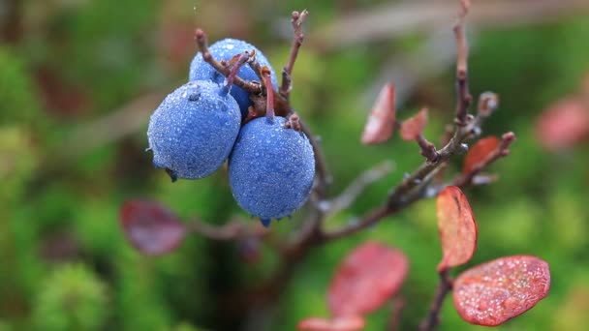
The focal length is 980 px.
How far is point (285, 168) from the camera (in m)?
0.108
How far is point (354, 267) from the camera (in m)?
0.154
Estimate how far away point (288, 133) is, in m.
0.109
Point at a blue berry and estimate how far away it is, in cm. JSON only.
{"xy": [270, 168], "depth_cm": 10.8}
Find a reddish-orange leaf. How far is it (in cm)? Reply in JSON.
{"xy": [501, 289], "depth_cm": 11.9}
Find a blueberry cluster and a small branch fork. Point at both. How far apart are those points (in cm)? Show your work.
Blueberry cluster: pixel (232, 137), depth: about 10.8 cm
Small branch fork: pixel (294, 51), depth: about 11.3 cm
Offset across the image: about 1.2 cm
Depth offset = 11.3 - 10.8 = 0.5 cm
Straight-line distance = sqrt(offset across the image^2 + depth offset^2) = sqrt(1.2^2 + 0.5^2) = 1.3 cm
